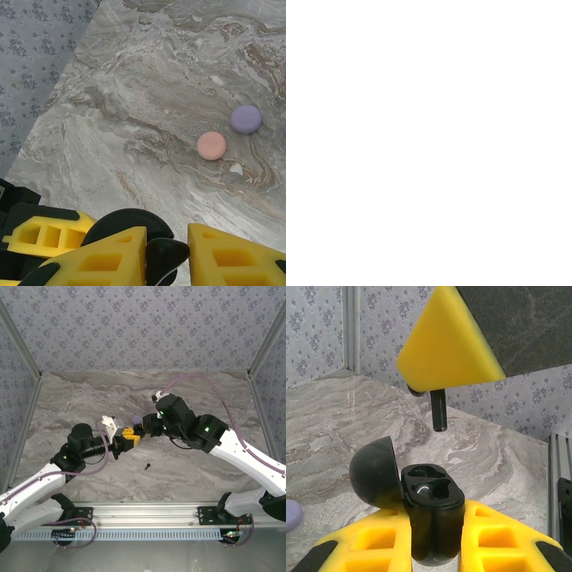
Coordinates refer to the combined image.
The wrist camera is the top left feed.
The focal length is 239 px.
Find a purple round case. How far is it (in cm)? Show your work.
Location: (246, 119)
Edge pixels: (231, 114), (260, 124)
Apparent span = sqrt((260 - 231)^2 + (124 - 114)^2) = 31 px
Physical span ≈ 5.0 cm
Distance = focal length * physical span / apparent span = 239 * 5.0 / 31 = 38.5 cm
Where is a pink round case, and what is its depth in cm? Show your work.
Location: (212, 145)
Edge pixels: (196, 146), (226, 146)
Apparent span = 226 - 196 = 30 px
Physical span ≈ 4.8 cm
Distance = focal length * physical span / apparent span = 239 * 4.8 / 30 = 38.2 cm
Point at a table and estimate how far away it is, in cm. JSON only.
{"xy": [151, 109], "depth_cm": 49.0}
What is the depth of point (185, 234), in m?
0.378
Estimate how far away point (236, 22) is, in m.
0.488
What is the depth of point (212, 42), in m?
0.493
